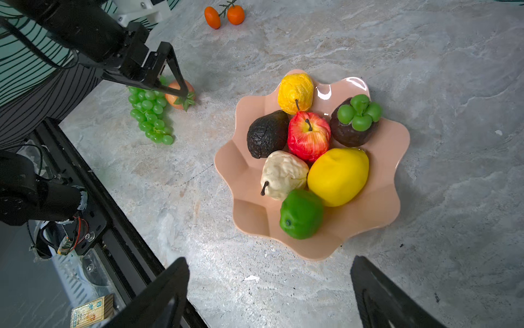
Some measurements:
1. What side-to-side motion aligns the claw with the bowl @ [249, 216]?
Left: 2.4 cm
2. From the jaws, how far left or right is the lime @ [301, 214]?
Right: 3.6 cm
3. How far ahead of the fingertips, along the gripper's axis, is the bowl @ [249, 216]?
About 12.6 cm
